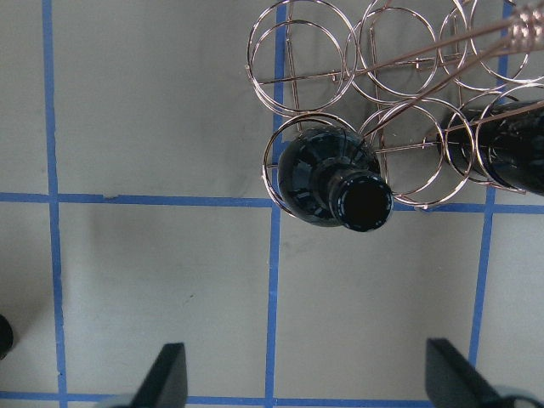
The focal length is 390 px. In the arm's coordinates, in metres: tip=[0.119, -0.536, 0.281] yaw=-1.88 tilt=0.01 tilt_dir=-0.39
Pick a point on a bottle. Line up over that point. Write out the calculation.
Bottle: pixel (331, 184)
Going straight down, the gripper lands at: (285, 236)
Error right in the picture ≈ 0.019 m
Error up in the picture ≈ 0.065 m
Picture right, in the arm's axes = (cos(yaw), sin(yaw)) = (cos(-1.88), sin(-1.88)) = (-0.304, -0.953)
Picture up, in the arm's axes = (-sin(yaw), cos(yaw)) = (0.953, -0.304)
Move = error right * picture right + error up * picture up = 0.019 * (-0.304, -0.953) + 0.065 * (0.953, -0.304) = (0.056, -0.038) m
New position = tip + move = (0.119, -0.536) + (0.056, -0.038) = (0.175, -0.574) m
Length of the move = sqrt(0.056^2 + (-0.038)^2) = 0.068 m
Lined up before the move (within 0.02 m)? 0.068 >= 0.02, so no
